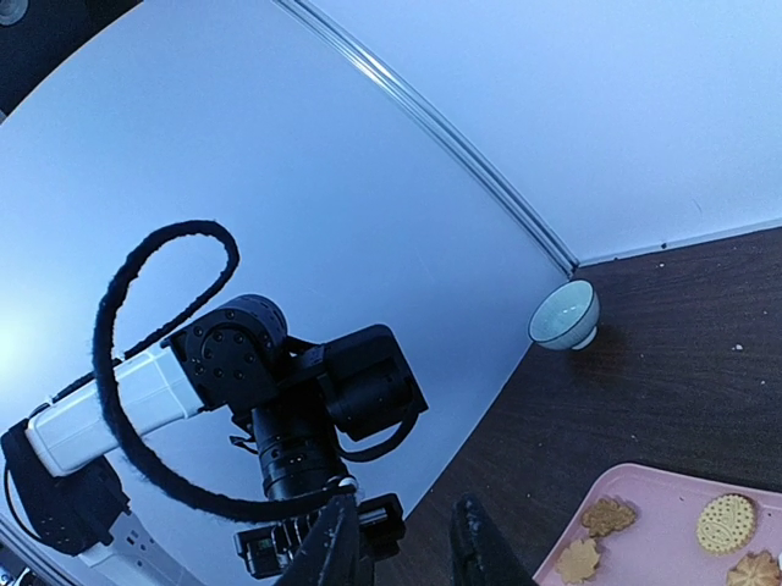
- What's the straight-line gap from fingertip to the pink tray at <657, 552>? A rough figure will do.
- 12 inches
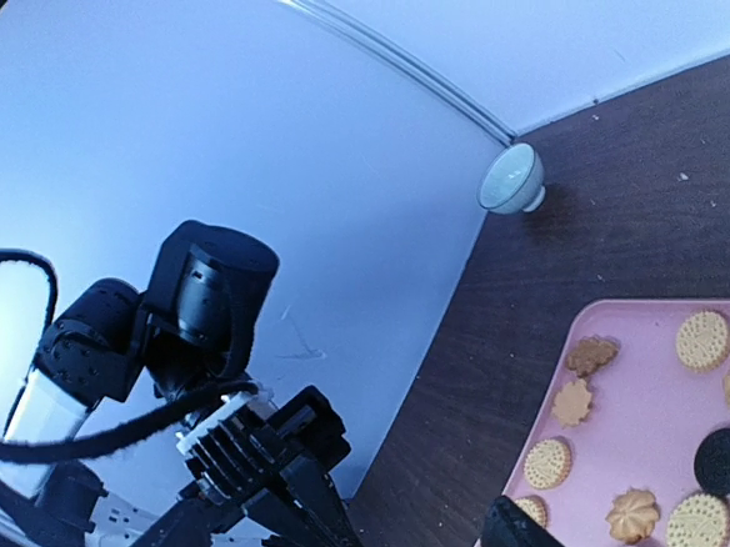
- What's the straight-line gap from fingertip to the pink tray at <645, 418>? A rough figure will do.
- 12 inches
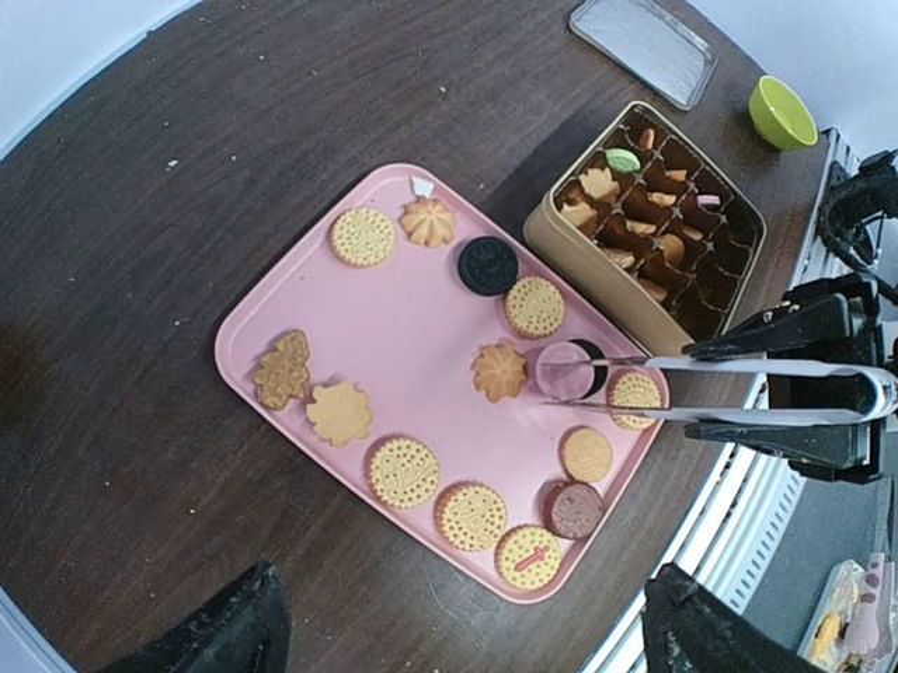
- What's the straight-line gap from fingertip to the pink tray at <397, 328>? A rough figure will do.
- 10 inches
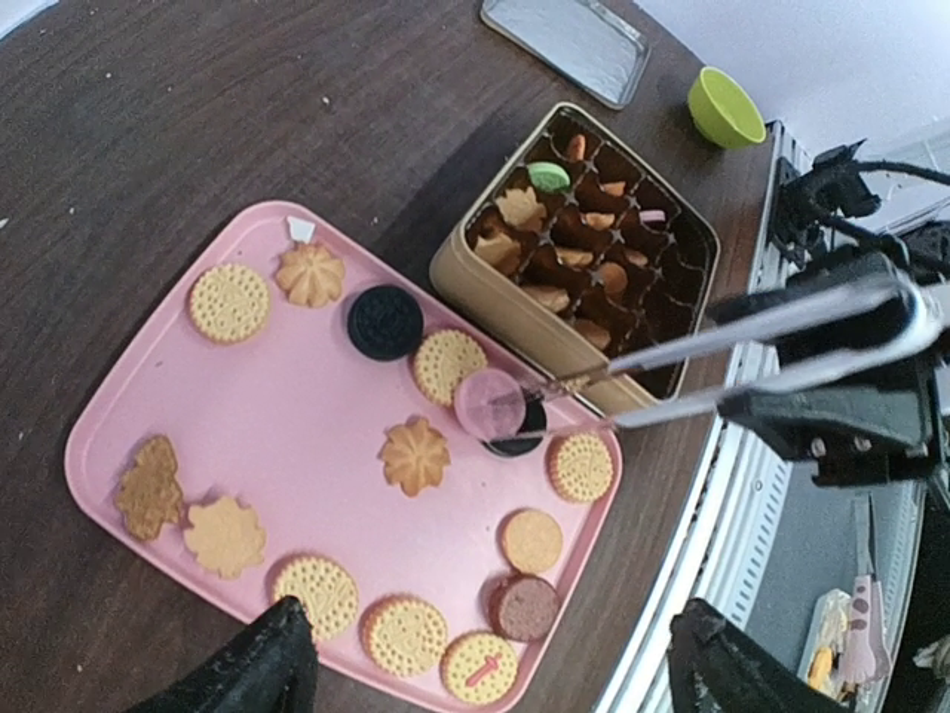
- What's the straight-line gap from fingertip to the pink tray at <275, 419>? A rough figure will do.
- 8 inches
